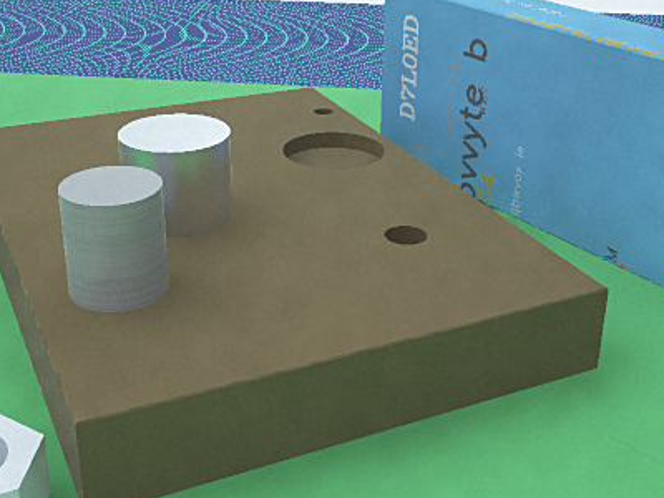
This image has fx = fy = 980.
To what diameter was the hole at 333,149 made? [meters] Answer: approximately 0.039 meters
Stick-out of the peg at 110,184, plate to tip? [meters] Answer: approximately 0.031 meters
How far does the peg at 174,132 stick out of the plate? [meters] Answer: approximately 0.028 meters
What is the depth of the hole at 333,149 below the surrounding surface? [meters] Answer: approximately 0.007 meters
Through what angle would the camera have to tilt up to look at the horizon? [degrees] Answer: approximately 27 deg
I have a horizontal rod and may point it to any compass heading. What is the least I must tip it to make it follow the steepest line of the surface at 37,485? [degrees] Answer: approximately 90 deg
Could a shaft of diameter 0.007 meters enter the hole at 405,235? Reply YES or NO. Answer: YES
